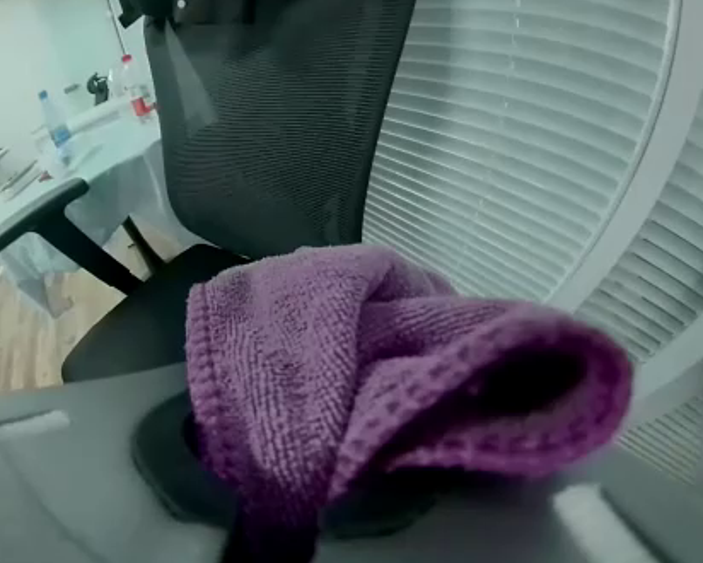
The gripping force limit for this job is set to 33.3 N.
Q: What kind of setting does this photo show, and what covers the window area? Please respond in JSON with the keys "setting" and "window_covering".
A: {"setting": "indoor room resembling an office", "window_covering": "horizontal slatted blinds"}
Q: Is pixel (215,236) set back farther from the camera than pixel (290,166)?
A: Yes
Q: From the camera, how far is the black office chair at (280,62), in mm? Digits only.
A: 237
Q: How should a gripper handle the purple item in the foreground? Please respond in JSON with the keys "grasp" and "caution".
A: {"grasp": "pinch a raised fold firmly and lift slowly", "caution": "the fabric is soft and may droop or snag while being moved"}
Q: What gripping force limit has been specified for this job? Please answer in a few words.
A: 33.3 N
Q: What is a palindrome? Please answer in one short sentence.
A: A palindrome is a word or phrase that reads the same forwards and backwards.
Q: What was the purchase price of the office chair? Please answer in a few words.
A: The photo cannot show that.
